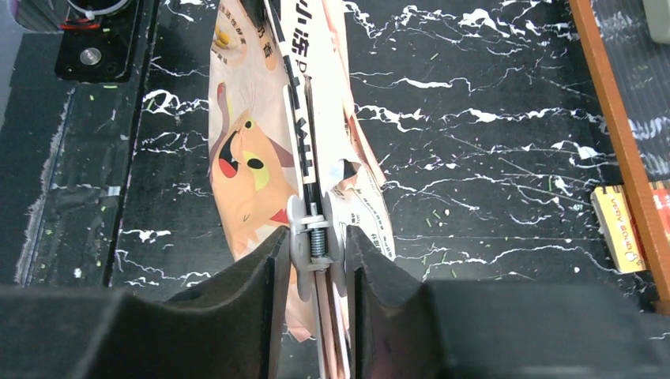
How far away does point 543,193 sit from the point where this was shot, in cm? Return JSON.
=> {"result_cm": 33}
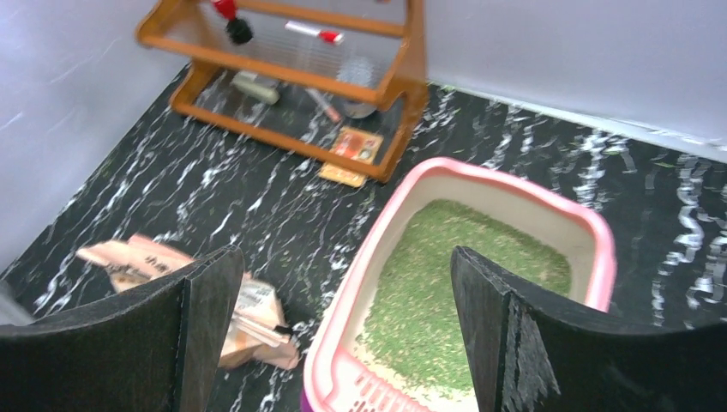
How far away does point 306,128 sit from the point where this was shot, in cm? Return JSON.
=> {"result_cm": 70}
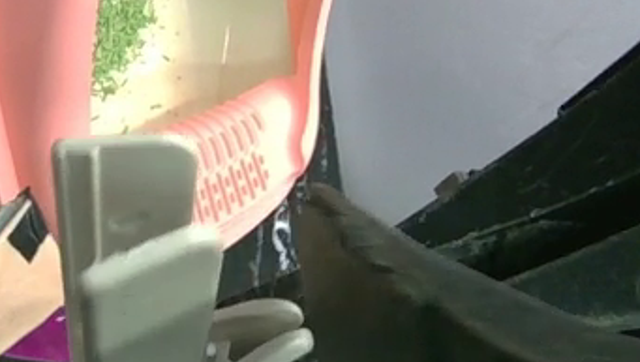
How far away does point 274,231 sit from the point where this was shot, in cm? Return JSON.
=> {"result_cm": 69}
